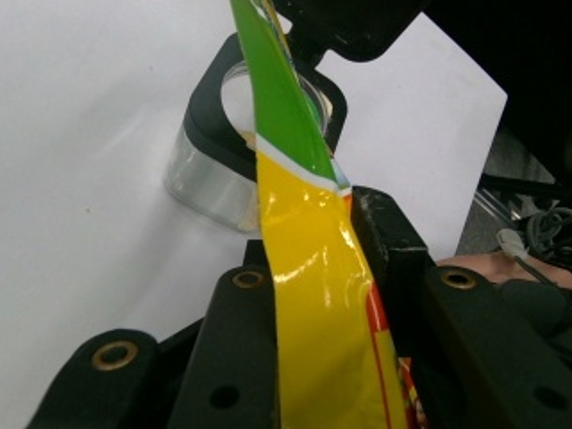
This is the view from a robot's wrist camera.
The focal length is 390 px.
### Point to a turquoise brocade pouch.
Not in this picture

### i need the depth for pixel (x=381, y=108)
(Unit: cm) Round it. Number only.
34

### How far would I have to move to get from pixel (x=100, y=102) to the jar at (x=218, y=168) in a straight line? (Unit: cm) Round it. Number only.
10

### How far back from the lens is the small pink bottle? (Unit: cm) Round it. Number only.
No small pink bottle in view

### between pixel (x=353, y=397) and pixel (x=370, y=126) which is further from camera
pixel (x=370, y=126)

### What depth does the camera see the pouch at (x=304, y=295) at? (Unit: cm) Round it. Number only.
7

